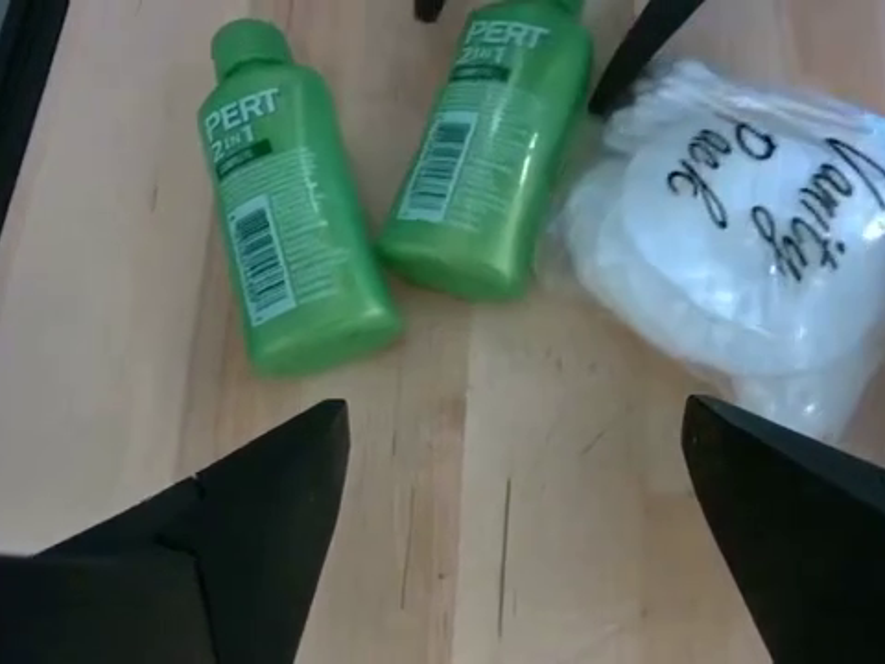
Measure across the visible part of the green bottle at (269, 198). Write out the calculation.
Real size ≈ 3.2 cm
Endpoints: (222, 213), (349, 173)
Size in the image = √((349 − 222)² + (213 − 173)²) = 133 px
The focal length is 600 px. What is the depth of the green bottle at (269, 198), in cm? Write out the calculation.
Depth = focal length × real size ÷ size in the image = 600 × 3.2 ÷ 133 = 14.4 cm
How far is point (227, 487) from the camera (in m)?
0.070
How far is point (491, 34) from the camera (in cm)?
15.6
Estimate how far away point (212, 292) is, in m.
0.166
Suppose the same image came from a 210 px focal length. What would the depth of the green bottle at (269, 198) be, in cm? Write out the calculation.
Depth = focal length × real size ÷ size in the image = 210 × 3.2 ÷ 133 = 5.1 cm
